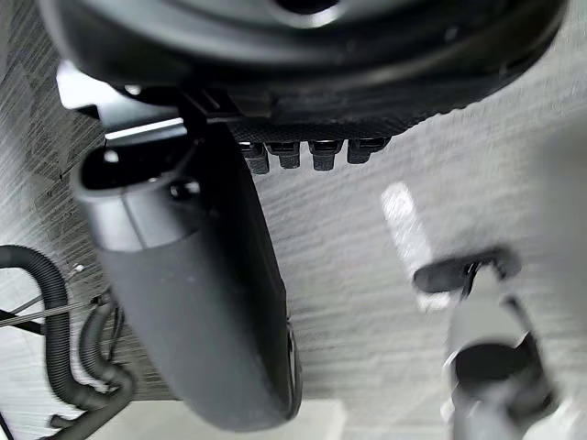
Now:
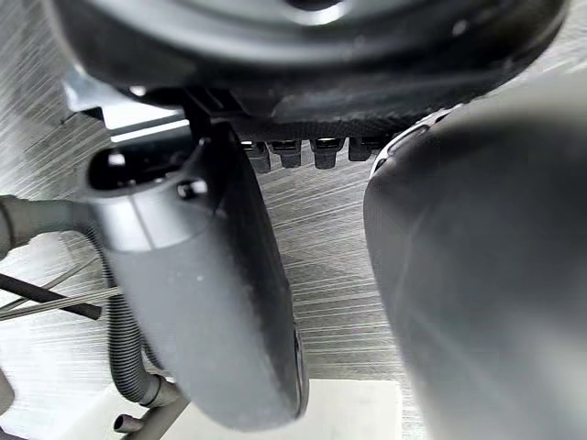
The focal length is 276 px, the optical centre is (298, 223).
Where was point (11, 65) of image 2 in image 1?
[23, 132]
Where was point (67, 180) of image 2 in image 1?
[65, 223]
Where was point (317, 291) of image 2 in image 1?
hidden
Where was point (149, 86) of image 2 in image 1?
on the gripper
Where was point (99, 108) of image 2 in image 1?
on the gripper
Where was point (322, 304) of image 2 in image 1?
hidden
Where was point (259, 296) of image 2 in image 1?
on the gripper
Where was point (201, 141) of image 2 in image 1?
on the gripper
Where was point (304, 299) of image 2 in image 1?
hidden
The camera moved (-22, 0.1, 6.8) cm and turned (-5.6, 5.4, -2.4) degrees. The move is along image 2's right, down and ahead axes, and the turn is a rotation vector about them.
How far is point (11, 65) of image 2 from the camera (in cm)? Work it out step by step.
Same point in image 1: (23, 132)
Lens distortion: too large to triangulate
Depth ≈ 76.9 cm
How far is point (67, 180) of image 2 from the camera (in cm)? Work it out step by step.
Same point in image 1: (65, 223)
Lens distortion: small
Corrected for the turn = (65, 223) rotated by (5.6, -5.4, 2.4) degrees = (15, 183)
Shift in x = 15 - 67 = -52 px
Pixels from centre = 15 - 298 = -283 px
Depth = (focal length · move right - pixels from centre · move ahead) / shift = (276 · (-22) - (-283) · 6.8) / (-52) = (-6072 - (-1924.4)) / (-52) = -4147.6 / (-52) = 79.8 cm
